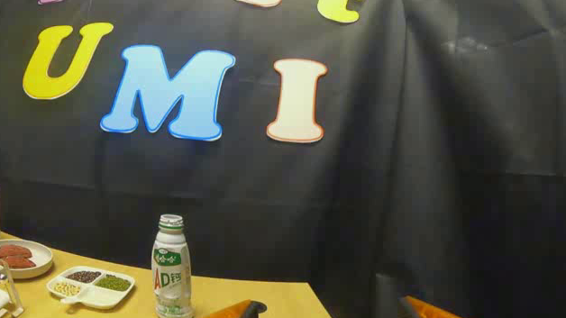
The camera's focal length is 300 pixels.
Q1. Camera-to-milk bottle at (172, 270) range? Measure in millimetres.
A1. 389 millimetres

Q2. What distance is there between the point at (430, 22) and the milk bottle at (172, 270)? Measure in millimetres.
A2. 1127 millimetres

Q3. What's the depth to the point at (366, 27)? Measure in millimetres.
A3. 1012 millimetres

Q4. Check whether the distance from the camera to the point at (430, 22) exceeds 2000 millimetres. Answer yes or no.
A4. no

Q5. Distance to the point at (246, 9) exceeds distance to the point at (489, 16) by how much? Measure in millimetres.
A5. 273 millimetres

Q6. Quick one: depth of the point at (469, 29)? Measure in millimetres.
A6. 701 millimetres

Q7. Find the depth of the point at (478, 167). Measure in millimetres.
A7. 597 millimetres

